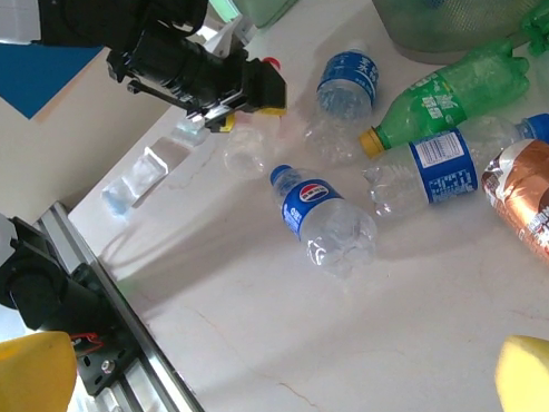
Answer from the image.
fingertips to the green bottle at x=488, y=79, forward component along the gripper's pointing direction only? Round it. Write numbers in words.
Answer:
thirteen inches
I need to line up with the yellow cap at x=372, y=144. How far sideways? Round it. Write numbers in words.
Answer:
three inches to the right
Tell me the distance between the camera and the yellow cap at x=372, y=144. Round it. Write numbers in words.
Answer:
seventeen inches
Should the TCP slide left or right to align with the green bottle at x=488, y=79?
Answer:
right
